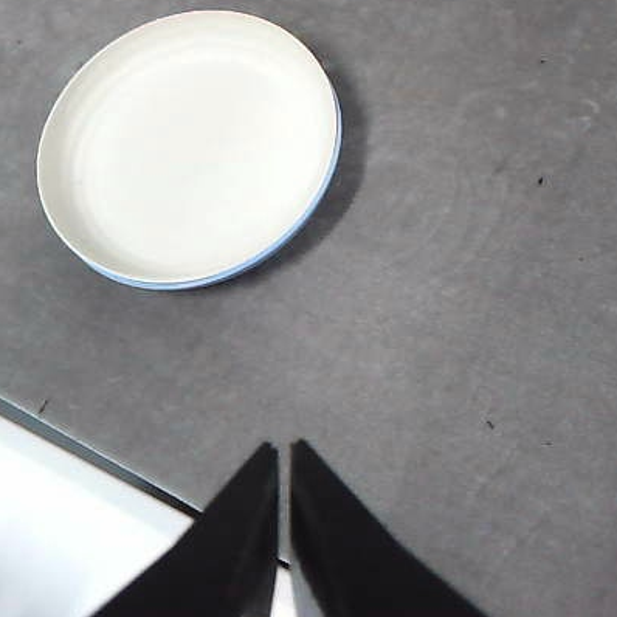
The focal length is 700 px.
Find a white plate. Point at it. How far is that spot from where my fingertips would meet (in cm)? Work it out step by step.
Where the fingertips would meet: pixel (286, 464), depth ≈ 12.3 cm
White plate: pixel (191, 143), depth ≈ 47.9 cm
Forward = object depth - fingertip depth = 47.9 - 12.3 = 35.6 cm
Right of the fingertips ≈ -6.2 cm
Down from the fingertips ≈ -13.5 cm
Straight-line distance = √(forward² + right² + down²) = √(35.6² + (-6.2)² + (-13.5)²) = 38.6 cm
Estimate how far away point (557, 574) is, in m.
0.327
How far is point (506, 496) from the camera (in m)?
0.345
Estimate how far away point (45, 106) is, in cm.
54.6
